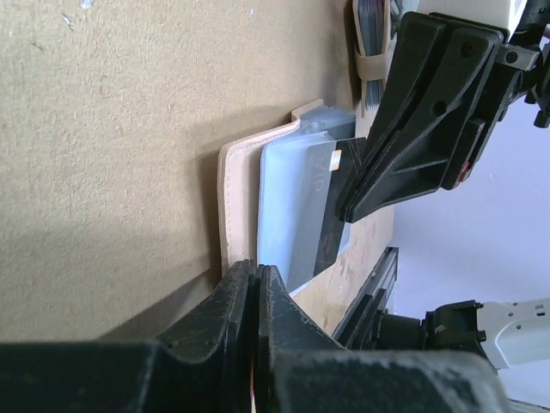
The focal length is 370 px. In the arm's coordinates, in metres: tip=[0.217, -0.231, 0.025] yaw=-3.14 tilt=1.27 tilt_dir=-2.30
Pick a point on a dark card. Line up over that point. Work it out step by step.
Dark card: at (330, 216)
Where the gripper would land: (212, 264)
Gap right in the picture: about 0.090 m
Gap up in the picture: about 0.016 m
Picture right, in the arm's axes = (cos(yaw), sin(yaw)) = (cos(-3.14), sin(-3.14)) = (-1.000, -0.002)
Picture up, in the arm's axes = (-sin(yaw), cos(yaw)) = (0.002, -1.000)
Move = gap right * picture right + gap up * picture up = 0.090 * (-1.000, -0.002) + 0.016 * (0.002, -1.000) = (-0.090, -0.016) m
Goal = tip + move = (0.217, -0.231) + (-0.090, -0.016) = (0.127, -0.247) m
Distance to move = sqrt((-0.090)^2 + (-0.016)^2) = 0.091 m
Lined up to begin with (within 0.02 m)? 0.091 >= 0.02, so no
